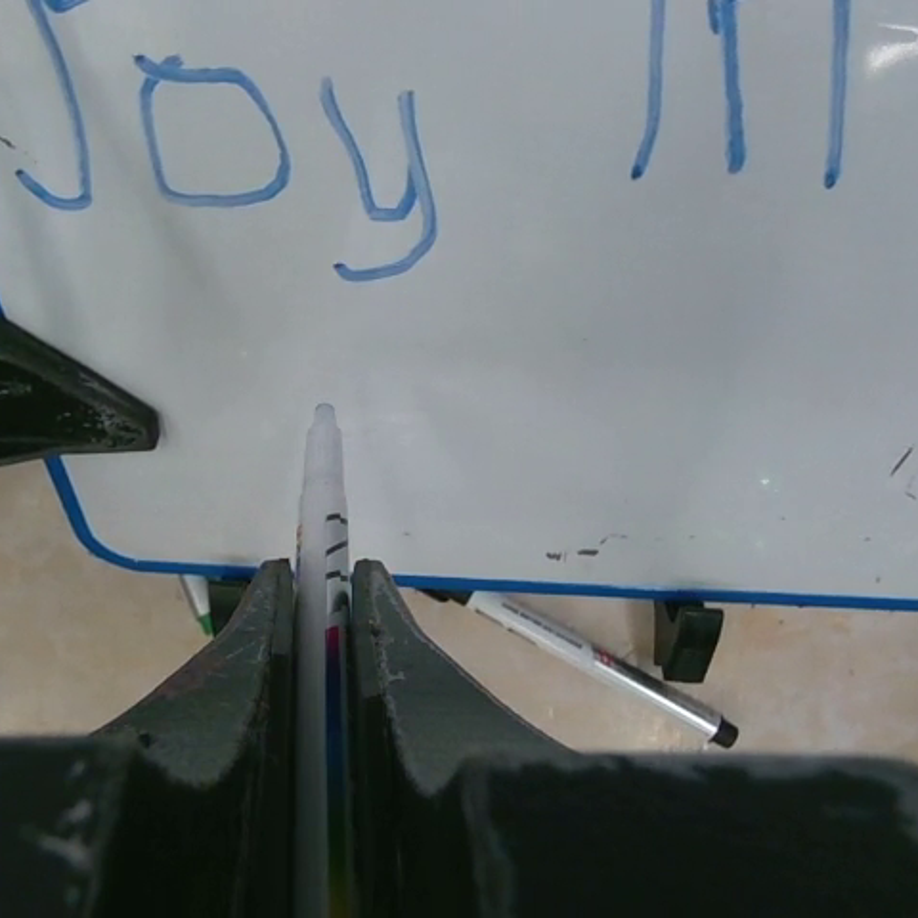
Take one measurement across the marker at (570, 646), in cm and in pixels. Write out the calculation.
Physical span ~ 9.9 cm
Edges: (475, 593), (735, 739)
Span in the image = sqrt((735 - 475)**2 + (739 - 593)**2) = 298 px
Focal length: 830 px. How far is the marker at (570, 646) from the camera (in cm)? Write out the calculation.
Distance = focal length * physical span / span in the image = 830 * 9.9 / 298 = 27.6 cm
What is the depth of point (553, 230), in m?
0.19
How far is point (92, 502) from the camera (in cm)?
26.7
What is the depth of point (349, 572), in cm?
13.3
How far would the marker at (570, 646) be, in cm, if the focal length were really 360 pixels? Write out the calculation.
Distance = focal length * physical span / span in the image = 360 * 9.9 / 298 = 12.0 cm
